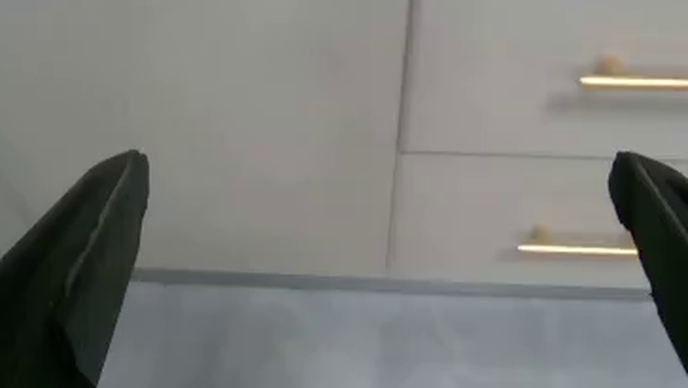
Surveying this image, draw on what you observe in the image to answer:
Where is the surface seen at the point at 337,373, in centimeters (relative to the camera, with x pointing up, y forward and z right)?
(-20.8, 72.1, -0.7)

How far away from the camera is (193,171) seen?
650mm

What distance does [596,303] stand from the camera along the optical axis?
77.8cm

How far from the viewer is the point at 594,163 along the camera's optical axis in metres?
0.61

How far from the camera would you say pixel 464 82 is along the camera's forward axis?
0.53 metres

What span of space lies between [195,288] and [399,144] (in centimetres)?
34.8

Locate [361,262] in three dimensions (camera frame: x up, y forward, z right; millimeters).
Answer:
(-86, 781, 23)

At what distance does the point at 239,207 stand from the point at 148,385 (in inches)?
9.08

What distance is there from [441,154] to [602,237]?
251 millimetres

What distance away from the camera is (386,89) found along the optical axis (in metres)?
0.54

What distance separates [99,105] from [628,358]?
0.65m

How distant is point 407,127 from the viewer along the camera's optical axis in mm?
572

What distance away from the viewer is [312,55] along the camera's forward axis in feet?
1.68

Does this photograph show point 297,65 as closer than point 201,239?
Yes

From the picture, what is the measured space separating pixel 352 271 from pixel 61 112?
0.39 m

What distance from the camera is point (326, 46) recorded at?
503mm

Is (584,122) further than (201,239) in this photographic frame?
No

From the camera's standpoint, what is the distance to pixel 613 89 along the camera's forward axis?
529mm

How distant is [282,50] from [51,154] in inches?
11.47

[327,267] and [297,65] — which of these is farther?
[327,267]

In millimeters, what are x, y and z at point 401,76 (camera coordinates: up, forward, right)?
(100, 527, 50)
